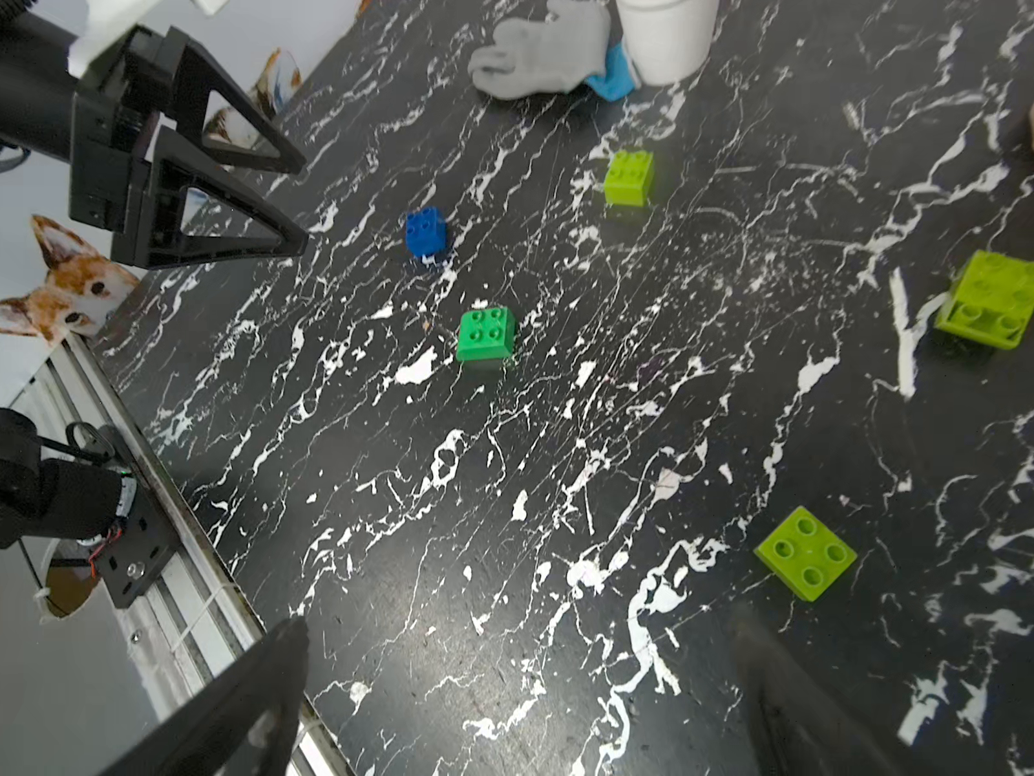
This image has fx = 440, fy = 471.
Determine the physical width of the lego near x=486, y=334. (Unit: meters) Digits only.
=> 0.050
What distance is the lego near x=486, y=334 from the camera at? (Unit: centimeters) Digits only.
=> 34.2
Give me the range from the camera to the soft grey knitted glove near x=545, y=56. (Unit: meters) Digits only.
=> 0.421
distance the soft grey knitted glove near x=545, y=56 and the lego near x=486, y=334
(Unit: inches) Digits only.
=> 10.9
